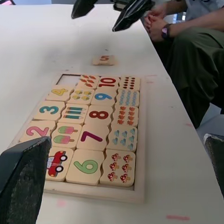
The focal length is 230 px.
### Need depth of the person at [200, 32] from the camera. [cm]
~85.9 centimetres

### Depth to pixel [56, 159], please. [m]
~0.206 metres

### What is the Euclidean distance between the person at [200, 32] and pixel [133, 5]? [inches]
~24.4 inches

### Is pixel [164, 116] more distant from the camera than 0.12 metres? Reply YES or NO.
YES

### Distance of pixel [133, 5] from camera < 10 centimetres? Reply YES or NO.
NO

